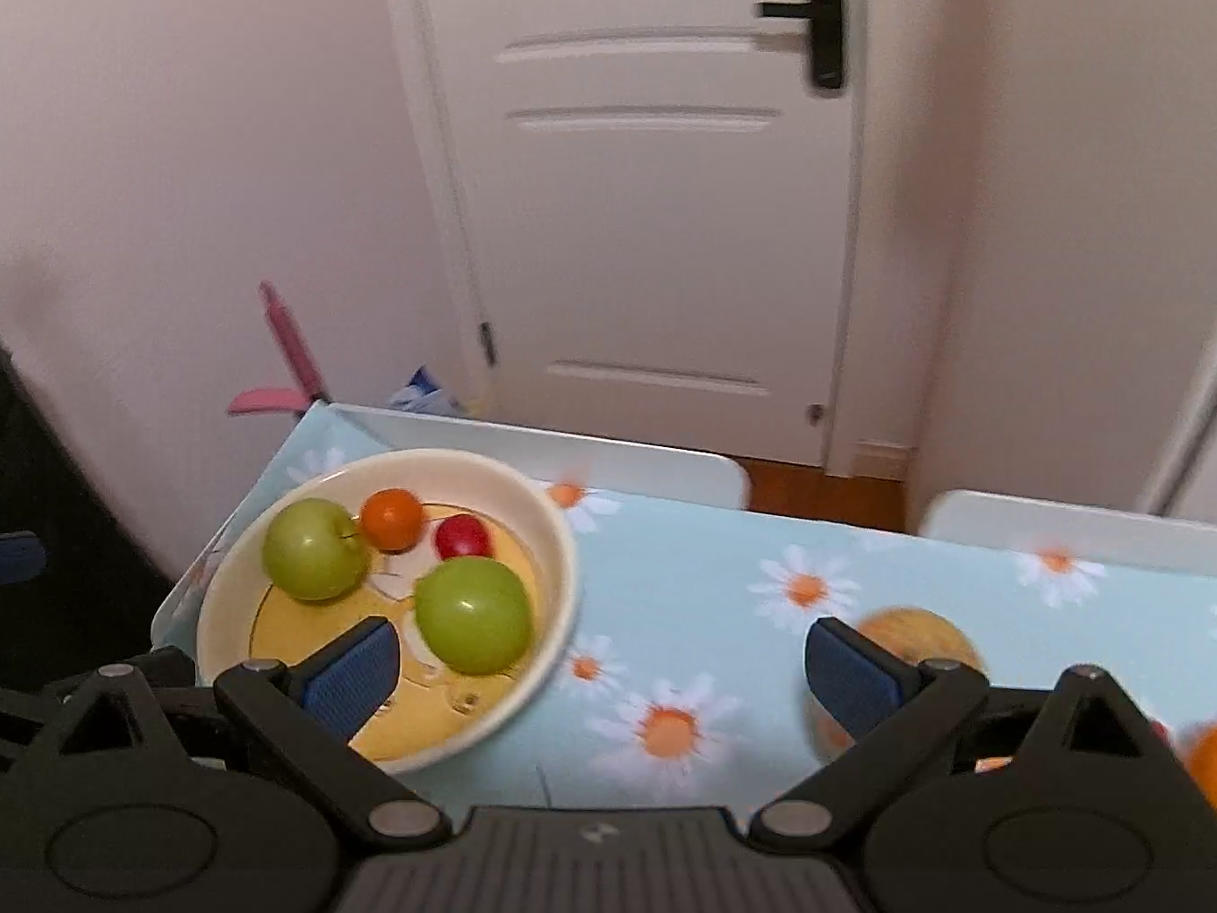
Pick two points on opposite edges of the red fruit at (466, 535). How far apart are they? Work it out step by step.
True size ≈ 2.9 cm
Opposite edges: (434, 537), (489, 534)
Apparent size = √((489 - 434)² + (537 - 534)²) = 55 px
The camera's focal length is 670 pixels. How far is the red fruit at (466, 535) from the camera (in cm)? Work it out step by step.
Distance from the camera = focal length · true size / apparent size = 670 · 2.9 / 55 = 35.3 cm
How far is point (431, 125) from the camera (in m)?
1.145
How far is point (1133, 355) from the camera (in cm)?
37.3
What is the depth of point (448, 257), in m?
1.347
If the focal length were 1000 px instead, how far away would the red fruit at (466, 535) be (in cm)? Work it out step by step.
Distance from the camera = focal length · true size / apparent size = 1000 · 2.9 / 55 = 52.7 cm
